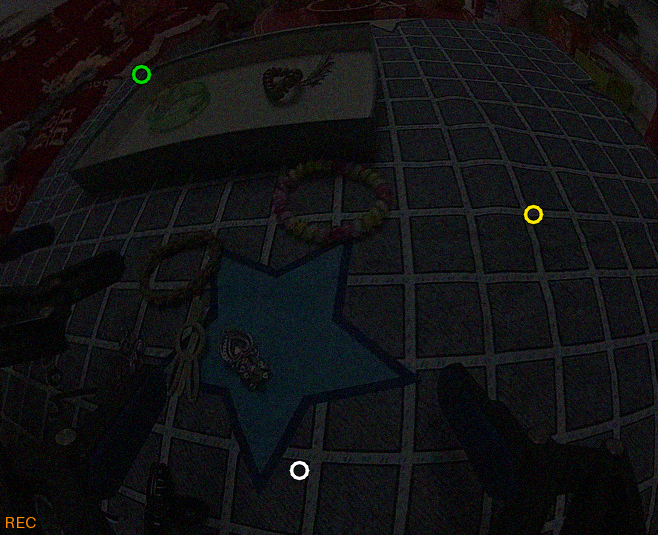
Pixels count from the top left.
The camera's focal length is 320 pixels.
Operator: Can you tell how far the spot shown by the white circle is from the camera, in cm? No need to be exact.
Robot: 12
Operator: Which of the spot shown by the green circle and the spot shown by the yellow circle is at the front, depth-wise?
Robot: spot shown by the yellow circle
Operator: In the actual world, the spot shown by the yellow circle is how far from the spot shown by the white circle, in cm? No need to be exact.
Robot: 19
